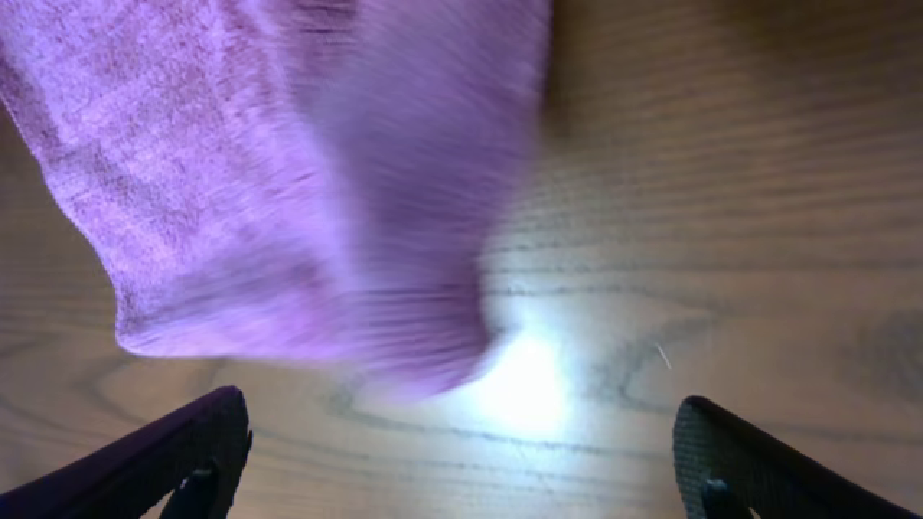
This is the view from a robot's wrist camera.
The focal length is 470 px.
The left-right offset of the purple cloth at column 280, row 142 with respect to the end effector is 7.8cm to the left.
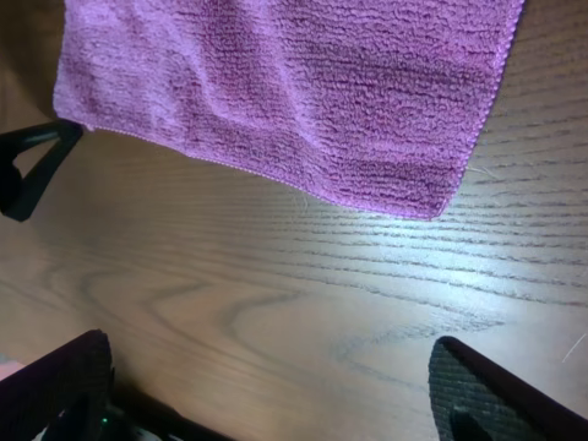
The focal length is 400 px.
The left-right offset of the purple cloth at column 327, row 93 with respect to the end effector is 2.4cm to the right.
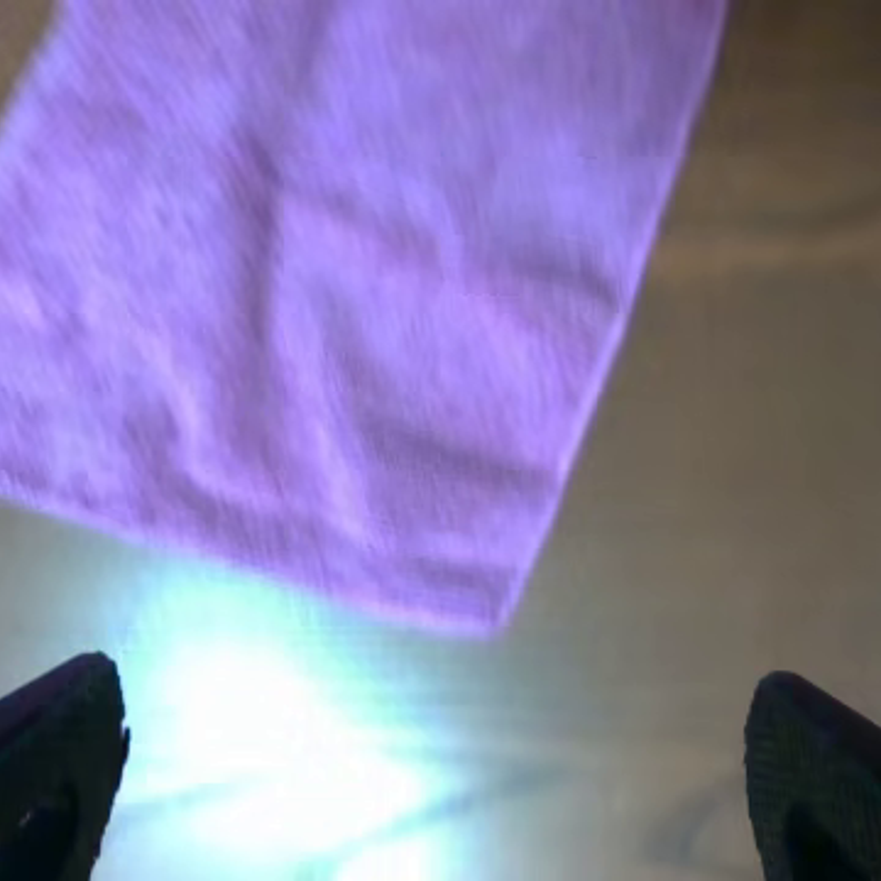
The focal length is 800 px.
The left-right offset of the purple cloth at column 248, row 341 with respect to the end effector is 6.6cm to the left.
